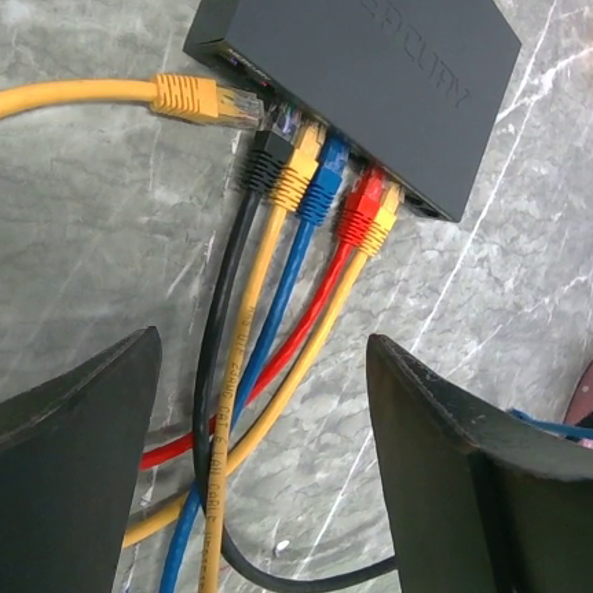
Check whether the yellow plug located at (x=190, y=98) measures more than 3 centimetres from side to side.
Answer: no
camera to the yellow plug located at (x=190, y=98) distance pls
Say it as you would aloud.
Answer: seventeen centimetres
